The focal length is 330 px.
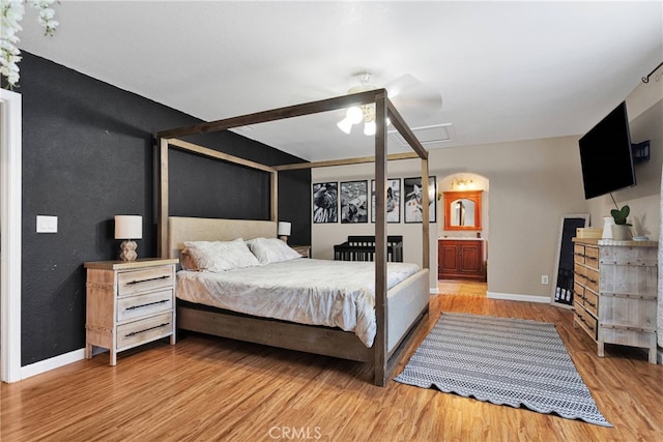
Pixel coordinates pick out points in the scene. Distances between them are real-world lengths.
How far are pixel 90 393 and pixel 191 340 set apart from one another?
1.08 metres

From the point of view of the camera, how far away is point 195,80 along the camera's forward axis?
2.96 metres

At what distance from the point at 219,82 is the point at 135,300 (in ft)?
6.66

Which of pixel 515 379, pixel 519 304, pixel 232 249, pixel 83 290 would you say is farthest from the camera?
pixel 519 304

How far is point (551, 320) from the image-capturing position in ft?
12.9

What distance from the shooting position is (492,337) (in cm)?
325

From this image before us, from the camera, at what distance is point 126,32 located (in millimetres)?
2227

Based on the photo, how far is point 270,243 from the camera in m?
4.42

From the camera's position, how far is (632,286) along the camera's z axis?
265 centimetres

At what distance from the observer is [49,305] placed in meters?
2.55

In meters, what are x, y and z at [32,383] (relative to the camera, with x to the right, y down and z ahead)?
(-2.09, 1.14, 2.32)

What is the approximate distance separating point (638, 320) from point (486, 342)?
1152 mm

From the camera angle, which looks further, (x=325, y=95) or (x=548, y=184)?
(x=548, y=184)

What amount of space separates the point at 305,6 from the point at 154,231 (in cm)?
263

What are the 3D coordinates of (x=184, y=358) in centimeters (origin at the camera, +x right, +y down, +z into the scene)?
(-122, 115, 277)

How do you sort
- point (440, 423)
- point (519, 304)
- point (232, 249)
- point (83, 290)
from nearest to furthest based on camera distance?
point (440, 423) < point (83, 290) < point (232, 249) < point (519, 304)

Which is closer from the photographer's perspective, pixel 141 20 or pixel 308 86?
pixel 141 20

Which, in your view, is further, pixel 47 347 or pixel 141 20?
pixel 47 347

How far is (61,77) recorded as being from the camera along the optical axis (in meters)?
2.67

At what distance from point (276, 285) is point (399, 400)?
1251 millimetres

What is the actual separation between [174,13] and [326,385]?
2601 millimetres

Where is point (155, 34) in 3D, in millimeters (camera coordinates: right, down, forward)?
(-1194, -1268, 2252)

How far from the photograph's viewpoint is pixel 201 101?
3486 millimetres
